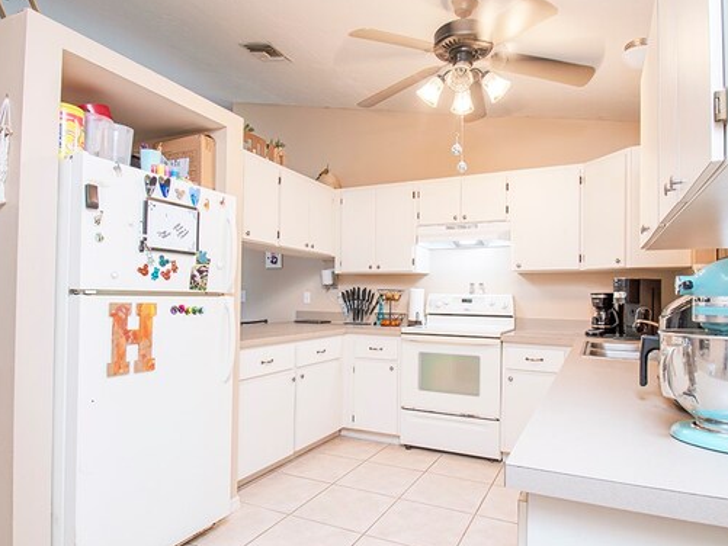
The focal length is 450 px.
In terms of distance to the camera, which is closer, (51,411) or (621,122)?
(51,411)

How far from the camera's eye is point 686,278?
39.2 inches

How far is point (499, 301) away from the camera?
3.47m

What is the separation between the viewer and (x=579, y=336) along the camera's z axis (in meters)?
2.91

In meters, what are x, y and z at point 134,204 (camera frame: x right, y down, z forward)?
(-0.86, -0.26, 1.74)

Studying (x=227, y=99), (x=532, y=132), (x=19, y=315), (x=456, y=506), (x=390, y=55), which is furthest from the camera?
(x=227, y=99)

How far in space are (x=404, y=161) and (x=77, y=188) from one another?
2816 mm

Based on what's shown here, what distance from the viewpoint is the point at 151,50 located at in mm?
3485

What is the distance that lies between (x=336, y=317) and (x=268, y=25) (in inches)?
91.5

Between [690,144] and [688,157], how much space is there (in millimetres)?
41

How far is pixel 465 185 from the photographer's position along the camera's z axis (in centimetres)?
346

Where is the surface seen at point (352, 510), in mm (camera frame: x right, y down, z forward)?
(-58, 1242, 2311)

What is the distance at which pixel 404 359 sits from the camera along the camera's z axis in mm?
3306

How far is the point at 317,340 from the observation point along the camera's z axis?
3.20 meters

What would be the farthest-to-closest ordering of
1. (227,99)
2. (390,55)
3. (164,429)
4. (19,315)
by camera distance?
(227,99) → (390,55) → (164,429) → (19,315)

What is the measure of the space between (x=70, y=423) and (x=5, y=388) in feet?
0.75

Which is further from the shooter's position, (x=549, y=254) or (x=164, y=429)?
(x=549, y=254)

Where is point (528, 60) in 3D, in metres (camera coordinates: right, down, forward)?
(0.77, -0.98, 2.13)

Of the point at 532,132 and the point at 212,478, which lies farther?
the point at 532,132

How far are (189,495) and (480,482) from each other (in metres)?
1.65

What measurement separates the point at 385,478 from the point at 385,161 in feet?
8.55

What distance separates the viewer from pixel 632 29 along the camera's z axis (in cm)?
218

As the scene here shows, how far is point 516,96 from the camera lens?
3.18 metres
